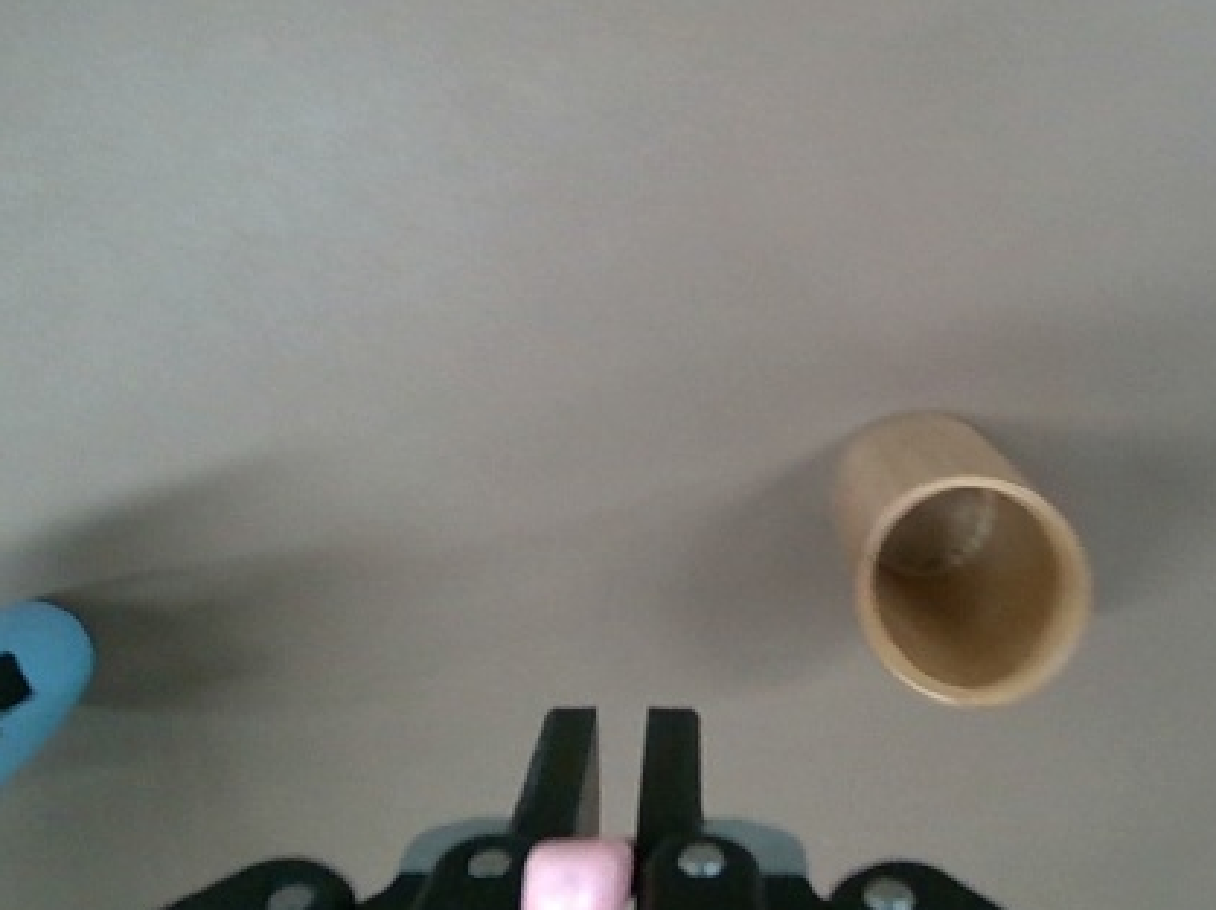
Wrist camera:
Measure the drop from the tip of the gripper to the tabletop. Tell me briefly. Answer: The fingertips are 344 millimetres off the tabletop.
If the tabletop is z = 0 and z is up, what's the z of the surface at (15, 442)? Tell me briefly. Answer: Measured up from the tabletop, the surface at (15, 442) is at 0 millimetres.
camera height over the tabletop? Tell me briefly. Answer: The lens's height over the tabletop is 496 millimetres.
